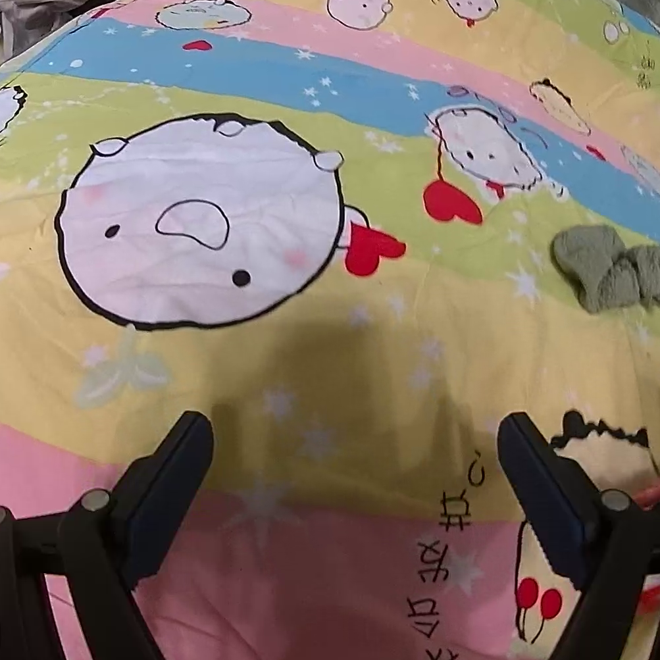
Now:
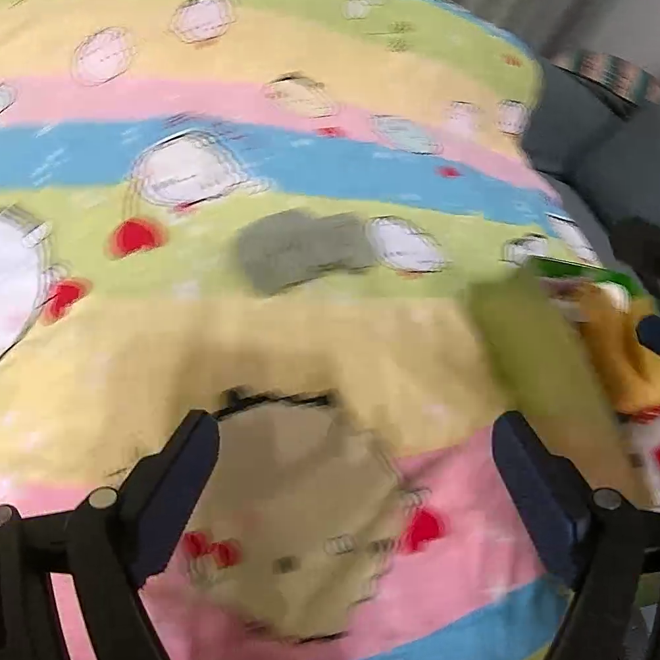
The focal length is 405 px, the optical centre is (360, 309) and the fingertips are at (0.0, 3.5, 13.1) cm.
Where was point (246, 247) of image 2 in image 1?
[580, 253]
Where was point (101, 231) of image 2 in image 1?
[408, 184]
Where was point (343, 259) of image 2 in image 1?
out of view
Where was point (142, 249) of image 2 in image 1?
[460, 221]
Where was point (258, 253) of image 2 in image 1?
[598, 264]
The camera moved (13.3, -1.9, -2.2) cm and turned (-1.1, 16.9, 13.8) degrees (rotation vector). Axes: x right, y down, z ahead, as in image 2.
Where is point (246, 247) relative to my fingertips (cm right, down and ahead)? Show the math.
In image 1: (580, 253)
Lens distortion: too large to triangulate
Depth by eye: about 26.6 cm
Right of the camera: about -7.7 cm
Down from the camera: about -4.3 cm
Offset = (right, down, depth) - fingertips = (-7.7, -4.3, 26.6) - (0.0, 3.5, 13.1) = (-7.7, -7.8, 13.5) cm
Would closing now pinch that exact spot? no
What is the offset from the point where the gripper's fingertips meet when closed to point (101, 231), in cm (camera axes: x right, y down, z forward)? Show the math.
In image 1: (408, 184)
Lens distortion: too large to triangulate
Depth by eye: about 25.0 cm
Right of the camera: about -19.1 cm
Down from the camera: about -5.8 cm
Offset = (right, down, depth) - fingertips = (-19.1, -5.8, 25.0) - (0.0, 3.5, 13.1) = (-19.1, -9.3, 11.9) cm
Would closing now pinch that exact spot? no
